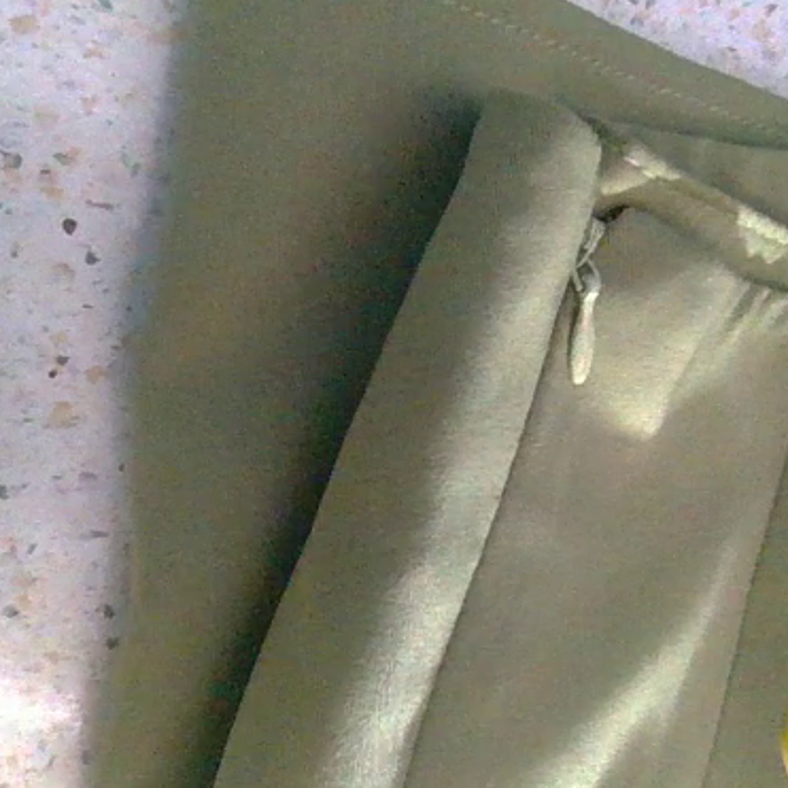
Q: Hey, is the hand aimed at the cloth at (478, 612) to within about 1 centimeter? Reply YES or NO.
A: NO
Q: From the fingertips, how far forward (along the gripper axis) is the cloth? I need it in centimetres. Tell me briefly.
A: The cloth: 3.2 centimeters.
